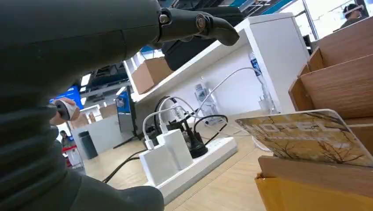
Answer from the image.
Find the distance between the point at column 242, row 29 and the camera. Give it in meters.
The range from the camera to the point at column 242, row 29 is 0.426 m.
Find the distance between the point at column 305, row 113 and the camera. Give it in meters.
The range from the camera to the point at column 305, row 113 is 0.083 m.
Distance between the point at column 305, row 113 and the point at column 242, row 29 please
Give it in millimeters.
In the real scene, the point at column 305, row 113 and the point at column 242, row 29 are separated by 393 mm, point to point.
